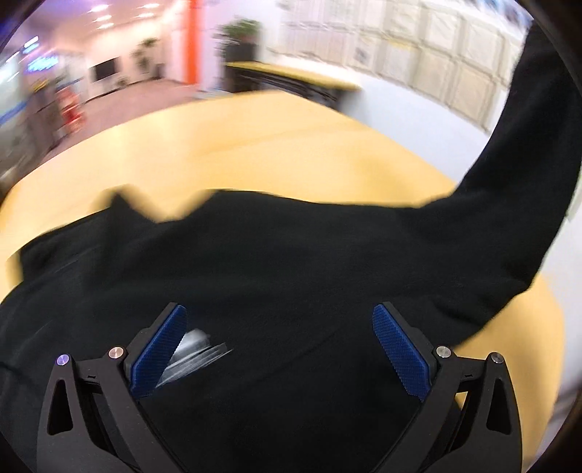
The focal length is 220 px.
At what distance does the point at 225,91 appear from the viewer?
2021 mm

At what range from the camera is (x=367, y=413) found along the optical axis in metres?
0.13

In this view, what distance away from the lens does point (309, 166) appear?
1.193ft

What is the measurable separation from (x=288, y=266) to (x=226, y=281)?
6.1cm

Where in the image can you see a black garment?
(276, 254)

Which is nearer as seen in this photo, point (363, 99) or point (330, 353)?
point (330, 353)

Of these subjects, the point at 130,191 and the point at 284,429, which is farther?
the point at 130,191

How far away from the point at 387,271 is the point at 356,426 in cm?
15.9

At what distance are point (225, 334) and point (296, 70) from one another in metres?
1.95

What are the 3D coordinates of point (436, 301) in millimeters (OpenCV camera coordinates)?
(164, 66, 197)

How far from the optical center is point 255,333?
0.17 m

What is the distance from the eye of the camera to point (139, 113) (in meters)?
2.48

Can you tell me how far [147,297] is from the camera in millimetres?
172

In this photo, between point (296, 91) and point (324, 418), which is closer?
point (324, 418)

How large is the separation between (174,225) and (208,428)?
19.2cm

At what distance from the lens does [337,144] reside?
444 millimetres

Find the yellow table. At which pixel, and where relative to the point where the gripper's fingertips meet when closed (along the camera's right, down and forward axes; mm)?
(236, 145), offset (-88, -214, 266)

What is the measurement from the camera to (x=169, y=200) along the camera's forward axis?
27.9 cm

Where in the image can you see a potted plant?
[239, 36]

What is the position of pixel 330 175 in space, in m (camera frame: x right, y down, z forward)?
(0.075, -0.105, 0.352)
